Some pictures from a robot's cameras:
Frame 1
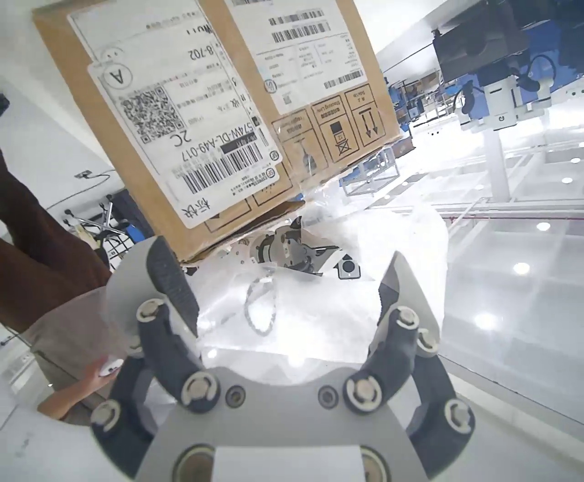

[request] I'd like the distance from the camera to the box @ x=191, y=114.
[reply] Around 12.8 cm.
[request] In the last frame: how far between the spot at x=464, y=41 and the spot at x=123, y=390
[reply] My estimate is 423.4 cm.
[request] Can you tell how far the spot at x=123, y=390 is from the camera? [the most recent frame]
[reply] Its depth is about 6.8 cm.
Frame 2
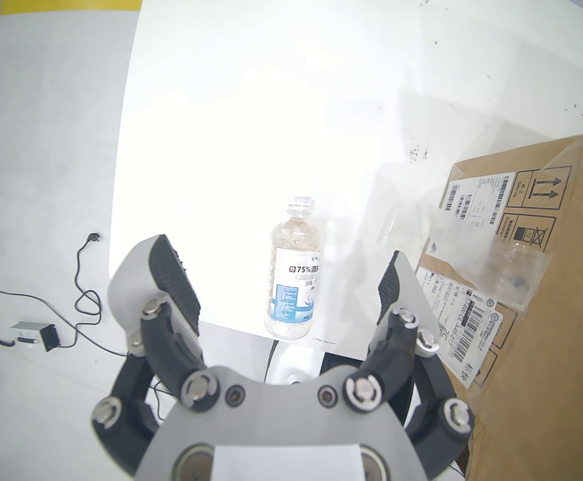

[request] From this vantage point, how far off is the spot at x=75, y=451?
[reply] I'd say 124.3 cm.
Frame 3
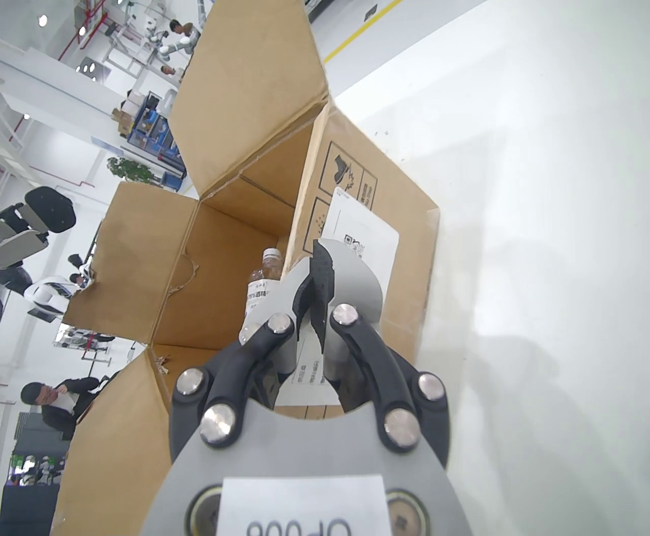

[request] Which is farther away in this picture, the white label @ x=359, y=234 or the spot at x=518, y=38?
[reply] The spot at x=518, y=38 is farther.
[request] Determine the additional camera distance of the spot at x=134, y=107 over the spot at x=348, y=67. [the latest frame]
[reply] Approximately 274.9 cm.
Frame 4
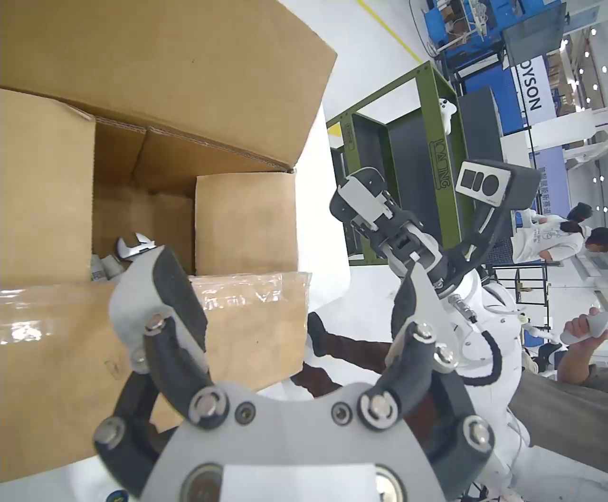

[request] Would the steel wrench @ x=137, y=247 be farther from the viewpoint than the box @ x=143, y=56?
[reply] yes
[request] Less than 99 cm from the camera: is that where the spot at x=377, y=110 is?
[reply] no
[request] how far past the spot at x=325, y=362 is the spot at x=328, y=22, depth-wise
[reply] By about 30.0 cm.
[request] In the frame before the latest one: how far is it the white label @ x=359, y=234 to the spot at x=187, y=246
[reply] I get 30.8 cm.
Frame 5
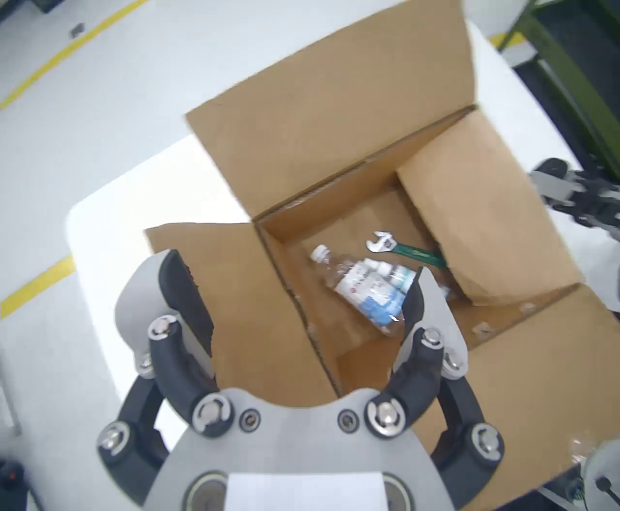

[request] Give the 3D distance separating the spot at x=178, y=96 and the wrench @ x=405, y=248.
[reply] Close to 147.0 cm.
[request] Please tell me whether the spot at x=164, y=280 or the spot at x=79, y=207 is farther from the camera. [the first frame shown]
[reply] That would be the spot at x=79, y=207.
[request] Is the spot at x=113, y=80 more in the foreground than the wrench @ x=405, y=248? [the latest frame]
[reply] no
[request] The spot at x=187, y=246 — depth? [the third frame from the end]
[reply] I'd say 36.5 cm.
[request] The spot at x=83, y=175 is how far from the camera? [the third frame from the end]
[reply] Around 506.3 cm.
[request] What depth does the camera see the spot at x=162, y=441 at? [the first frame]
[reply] The depth is 4.8 cm.
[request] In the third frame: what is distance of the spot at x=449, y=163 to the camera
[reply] About 25.1 cm.
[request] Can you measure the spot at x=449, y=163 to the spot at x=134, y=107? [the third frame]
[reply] I get 635.0 cm.
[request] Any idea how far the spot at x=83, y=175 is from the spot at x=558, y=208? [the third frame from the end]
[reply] Around 749.5 cm, point to point.
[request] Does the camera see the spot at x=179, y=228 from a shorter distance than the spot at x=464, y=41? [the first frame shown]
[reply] yes
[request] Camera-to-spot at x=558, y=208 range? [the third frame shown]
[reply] The camera is 16.8 cm from the spot at x=558, y=208.
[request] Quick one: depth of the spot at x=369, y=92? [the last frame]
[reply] Approximately 22.1 cm.
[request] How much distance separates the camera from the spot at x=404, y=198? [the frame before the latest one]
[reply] Approximately 118.1 cm.
